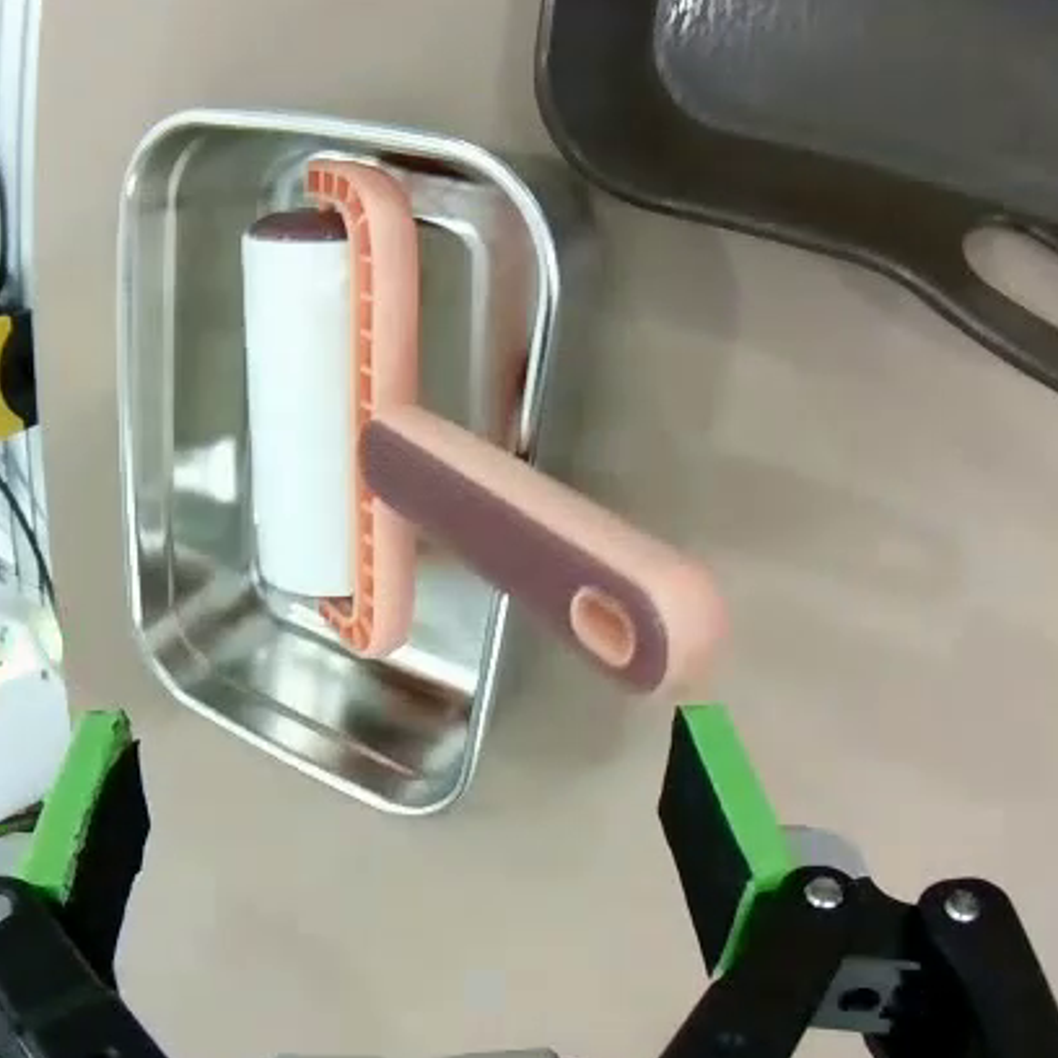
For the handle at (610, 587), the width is 0.022 metres.
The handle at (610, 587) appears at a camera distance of 0.151 metres.
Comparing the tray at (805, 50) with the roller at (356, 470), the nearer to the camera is the tray.
